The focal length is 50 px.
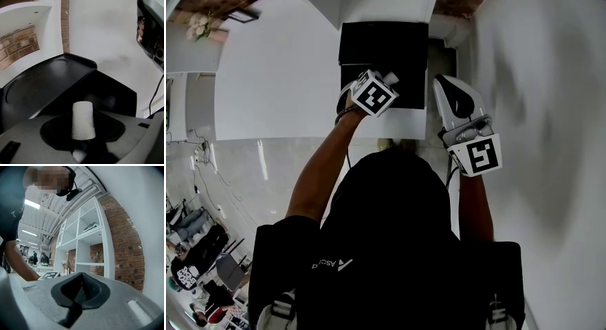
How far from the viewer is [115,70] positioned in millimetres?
403

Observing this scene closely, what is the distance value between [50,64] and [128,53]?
1.467 feet

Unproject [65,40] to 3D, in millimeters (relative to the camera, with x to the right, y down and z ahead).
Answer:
(-175, -431, 467)

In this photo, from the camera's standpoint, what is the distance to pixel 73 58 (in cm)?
16.4

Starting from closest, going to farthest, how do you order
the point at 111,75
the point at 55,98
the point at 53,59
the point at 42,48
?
the point at 55,98
the point at 53,59
the point at 42,48
the point at 111,75

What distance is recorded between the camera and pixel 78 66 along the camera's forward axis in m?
0.134

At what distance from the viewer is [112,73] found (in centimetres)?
44.0

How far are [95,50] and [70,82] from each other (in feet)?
1.456

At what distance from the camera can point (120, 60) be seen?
335 millimetres

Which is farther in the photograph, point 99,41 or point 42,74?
point 99,41

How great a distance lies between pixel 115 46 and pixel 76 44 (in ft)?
1.212

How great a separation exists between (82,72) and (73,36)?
548mm

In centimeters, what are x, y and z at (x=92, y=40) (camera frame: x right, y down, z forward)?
(8.7, -34.3, 37.7)

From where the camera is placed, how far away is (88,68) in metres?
0.130

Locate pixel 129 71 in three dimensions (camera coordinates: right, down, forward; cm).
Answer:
(36.6, -8.1, 33.2)

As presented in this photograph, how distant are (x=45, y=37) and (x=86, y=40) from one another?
1.167ft

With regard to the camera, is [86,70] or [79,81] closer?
[79,81]

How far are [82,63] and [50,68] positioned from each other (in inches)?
3.30

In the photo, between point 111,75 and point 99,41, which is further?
point 111,75

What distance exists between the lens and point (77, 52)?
539 millimetres

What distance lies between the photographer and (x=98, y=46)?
380 millimetres

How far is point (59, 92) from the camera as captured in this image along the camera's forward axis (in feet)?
0.261

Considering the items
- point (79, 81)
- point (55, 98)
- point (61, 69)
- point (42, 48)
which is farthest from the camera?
point (42, 48)
